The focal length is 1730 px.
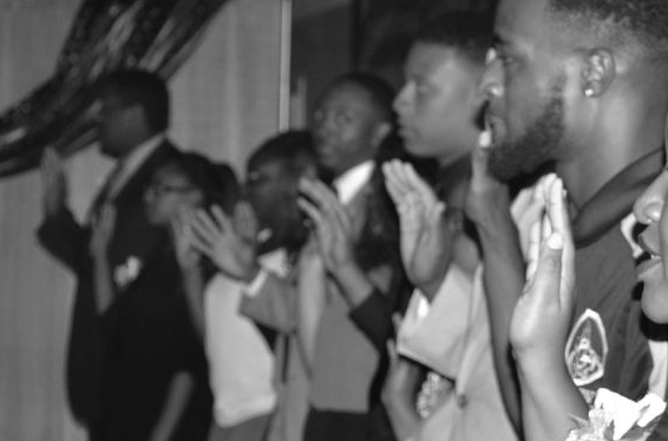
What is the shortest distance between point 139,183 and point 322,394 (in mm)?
2245

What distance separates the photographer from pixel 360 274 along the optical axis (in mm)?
3399

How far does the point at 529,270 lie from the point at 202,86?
23.4 ft

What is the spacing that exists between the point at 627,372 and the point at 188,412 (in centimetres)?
286

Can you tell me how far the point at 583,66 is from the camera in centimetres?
234

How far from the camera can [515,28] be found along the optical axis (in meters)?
2.40

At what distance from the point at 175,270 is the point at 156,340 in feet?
0.69

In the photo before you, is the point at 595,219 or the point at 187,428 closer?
the point at 595,219

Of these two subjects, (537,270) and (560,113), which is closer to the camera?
(537,270)

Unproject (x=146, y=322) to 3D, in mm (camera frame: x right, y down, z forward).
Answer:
(-546, 298, 5020)

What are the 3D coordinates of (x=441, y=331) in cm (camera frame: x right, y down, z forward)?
(18, 18, 285)

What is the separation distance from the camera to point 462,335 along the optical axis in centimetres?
284

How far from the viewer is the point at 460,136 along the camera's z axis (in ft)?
10.5

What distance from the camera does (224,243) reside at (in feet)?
13.7

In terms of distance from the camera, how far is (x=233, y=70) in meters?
8.91

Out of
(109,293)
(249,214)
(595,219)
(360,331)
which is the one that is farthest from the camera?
(109,293)

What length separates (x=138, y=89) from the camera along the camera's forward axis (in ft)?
19.4

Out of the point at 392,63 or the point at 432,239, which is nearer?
the point at 432,239

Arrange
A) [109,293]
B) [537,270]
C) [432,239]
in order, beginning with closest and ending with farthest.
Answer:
[537,270] → [432,239] → [109,293]

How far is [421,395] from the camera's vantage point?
3.16 m

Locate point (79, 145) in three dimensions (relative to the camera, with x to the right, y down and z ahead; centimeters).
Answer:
(-135, -40, 915)

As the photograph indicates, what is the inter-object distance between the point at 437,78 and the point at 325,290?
2.57 feet

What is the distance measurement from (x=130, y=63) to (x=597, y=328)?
23.1 feet
